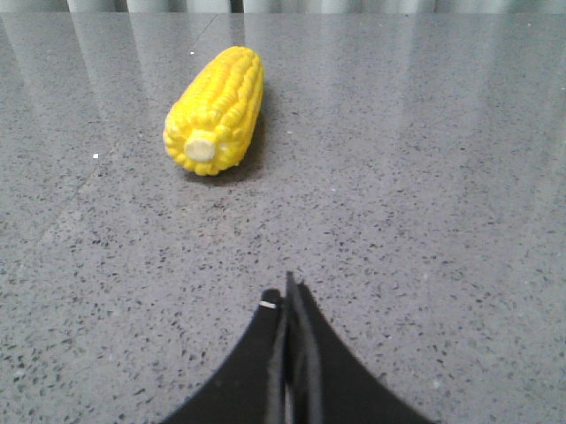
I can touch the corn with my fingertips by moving 38 millimeters to the left, 35 millimeters up and 144 millimeters forward.
